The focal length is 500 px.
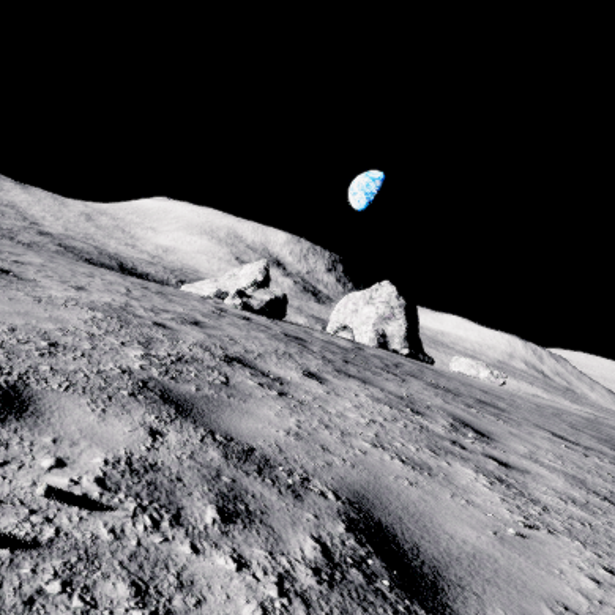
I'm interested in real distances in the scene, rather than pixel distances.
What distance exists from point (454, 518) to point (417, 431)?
1.97 m

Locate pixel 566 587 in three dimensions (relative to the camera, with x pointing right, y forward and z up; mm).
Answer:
(1242, 2454, -1357)

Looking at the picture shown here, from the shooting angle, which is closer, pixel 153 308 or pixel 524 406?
pixel 153 308

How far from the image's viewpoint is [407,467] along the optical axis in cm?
359

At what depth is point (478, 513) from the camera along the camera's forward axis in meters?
3.11

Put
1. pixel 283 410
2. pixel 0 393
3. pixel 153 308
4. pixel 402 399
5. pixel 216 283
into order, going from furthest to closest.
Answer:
pixel 216 283 → pixel 153 308 → pixel 402 399 → pixel 283 410 → pixel 0 393

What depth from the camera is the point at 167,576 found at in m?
1.51

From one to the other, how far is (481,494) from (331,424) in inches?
47.7

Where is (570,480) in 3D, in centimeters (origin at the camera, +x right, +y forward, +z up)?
(244, 481, -164)

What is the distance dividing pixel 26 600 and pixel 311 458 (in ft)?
6.65

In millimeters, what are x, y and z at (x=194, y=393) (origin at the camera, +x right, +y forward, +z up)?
(-836, 3654, -647)

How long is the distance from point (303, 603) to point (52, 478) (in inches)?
40.3

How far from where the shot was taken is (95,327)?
4.78 m

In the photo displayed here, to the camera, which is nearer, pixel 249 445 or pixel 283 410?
pixel 249 445

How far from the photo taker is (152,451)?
238 centimetres

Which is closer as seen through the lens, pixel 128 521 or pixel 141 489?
pixel 128 521

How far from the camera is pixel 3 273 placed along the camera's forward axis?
22.2 ft

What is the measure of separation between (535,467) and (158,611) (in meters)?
4.43

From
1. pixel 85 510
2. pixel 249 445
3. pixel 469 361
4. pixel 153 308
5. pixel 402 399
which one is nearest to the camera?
pixel 85 510

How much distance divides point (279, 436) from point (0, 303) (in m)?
2.99

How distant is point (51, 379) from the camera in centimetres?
290

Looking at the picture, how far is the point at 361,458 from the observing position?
3.47m

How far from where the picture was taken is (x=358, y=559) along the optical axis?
2.04 m
